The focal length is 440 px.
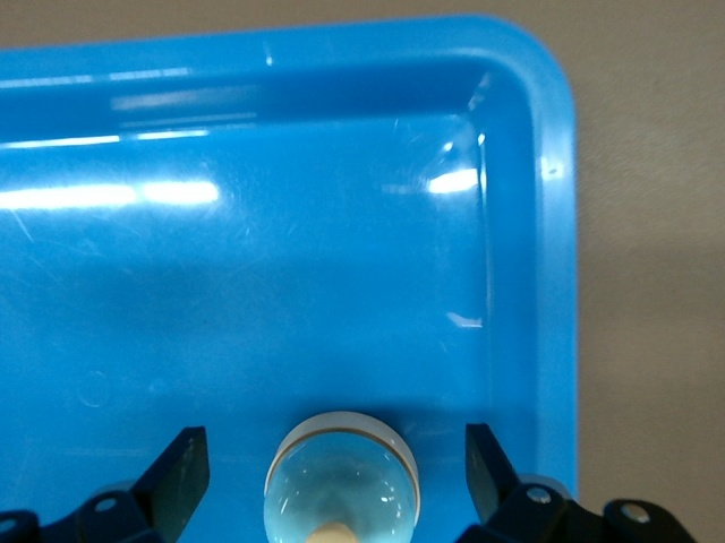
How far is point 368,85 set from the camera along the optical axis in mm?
154

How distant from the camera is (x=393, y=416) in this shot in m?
0.182

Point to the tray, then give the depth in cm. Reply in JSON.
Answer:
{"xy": [532, 226], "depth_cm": 14.6}

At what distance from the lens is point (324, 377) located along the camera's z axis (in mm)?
182

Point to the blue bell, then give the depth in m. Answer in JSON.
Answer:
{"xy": [340, 490], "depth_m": 0.153}

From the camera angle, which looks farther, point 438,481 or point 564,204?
point 438,481

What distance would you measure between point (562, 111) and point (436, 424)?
5.00 inches

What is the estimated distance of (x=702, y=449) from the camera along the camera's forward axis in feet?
0.591

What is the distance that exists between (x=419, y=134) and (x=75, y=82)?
0.123 metres

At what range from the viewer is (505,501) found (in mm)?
103

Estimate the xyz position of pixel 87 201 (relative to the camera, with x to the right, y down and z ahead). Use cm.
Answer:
(-11.5, -3.0, 18.0)

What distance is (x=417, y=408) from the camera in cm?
18.1

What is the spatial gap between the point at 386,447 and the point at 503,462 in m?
0.057

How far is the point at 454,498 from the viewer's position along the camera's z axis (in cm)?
18.5

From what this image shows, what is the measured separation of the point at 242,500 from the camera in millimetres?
190

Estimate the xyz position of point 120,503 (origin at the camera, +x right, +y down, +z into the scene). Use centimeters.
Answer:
(-5.8, 5.5, 10.3)

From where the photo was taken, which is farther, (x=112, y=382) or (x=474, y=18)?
(x=112, y=382)

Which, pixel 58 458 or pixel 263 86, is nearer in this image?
pixel 263 86

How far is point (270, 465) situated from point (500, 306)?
0.110 metres
